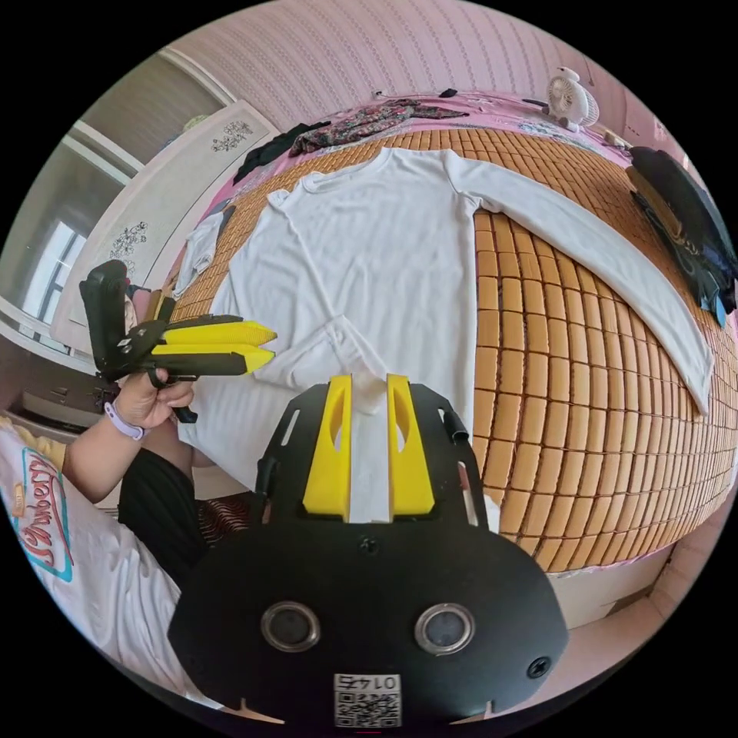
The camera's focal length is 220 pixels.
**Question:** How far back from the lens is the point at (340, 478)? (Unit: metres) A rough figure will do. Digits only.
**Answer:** 0.07

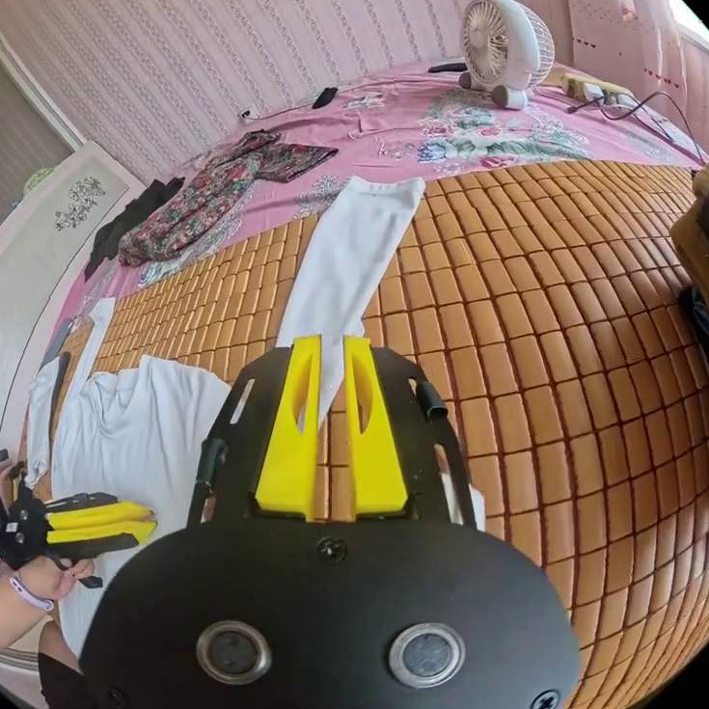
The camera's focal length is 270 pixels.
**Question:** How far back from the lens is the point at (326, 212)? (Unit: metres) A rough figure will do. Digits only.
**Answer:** 0.30

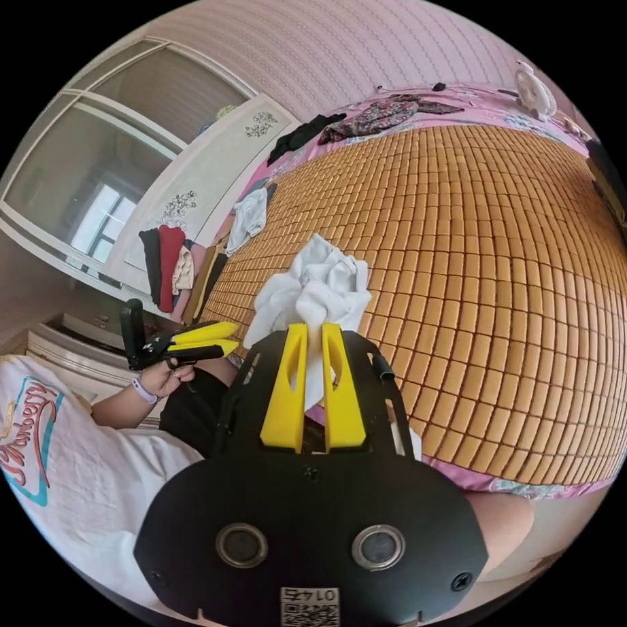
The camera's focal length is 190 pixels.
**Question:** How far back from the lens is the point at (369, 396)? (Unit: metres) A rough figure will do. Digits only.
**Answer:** 0.07

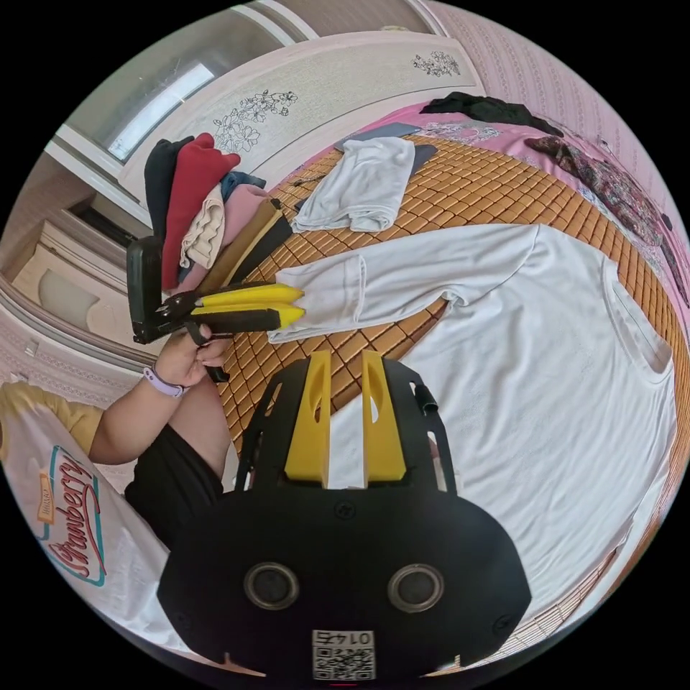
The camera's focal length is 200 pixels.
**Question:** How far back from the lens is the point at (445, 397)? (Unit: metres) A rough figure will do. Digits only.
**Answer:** 0.17

